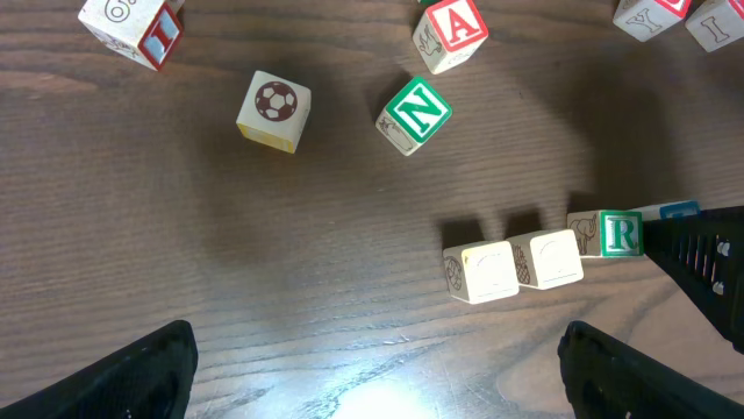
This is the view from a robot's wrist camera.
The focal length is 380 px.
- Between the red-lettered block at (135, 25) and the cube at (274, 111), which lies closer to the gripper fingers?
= cube
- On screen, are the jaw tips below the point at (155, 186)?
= yes
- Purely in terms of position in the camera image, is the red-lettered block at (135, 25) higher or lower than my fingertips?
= higher
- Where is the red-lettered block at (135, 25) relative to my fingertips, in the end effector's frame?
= left by 11.8 cm; up by 7.3 cm; forward by 13.6 cm
